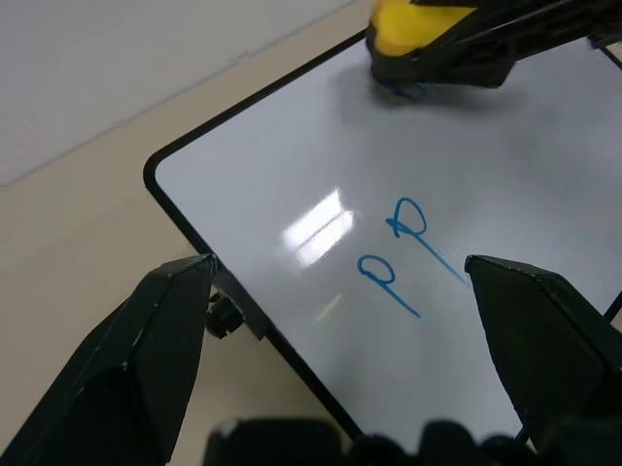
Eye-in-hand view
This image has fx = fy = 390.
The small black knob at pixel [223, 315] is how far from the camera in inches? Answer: ~6.0 inches
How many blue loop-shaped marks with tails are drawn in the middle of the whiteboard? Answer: Two
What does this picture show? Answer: A black-edged whiteboard with blue marker marks on it is seen from a gripper's camera, with dark gripper fingers at the edges and a blurry black and yellow object at the top.
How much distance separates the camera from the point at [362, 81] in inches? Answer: ~8.0 inches
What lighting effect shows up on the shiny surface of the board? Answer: A bright glare reflection
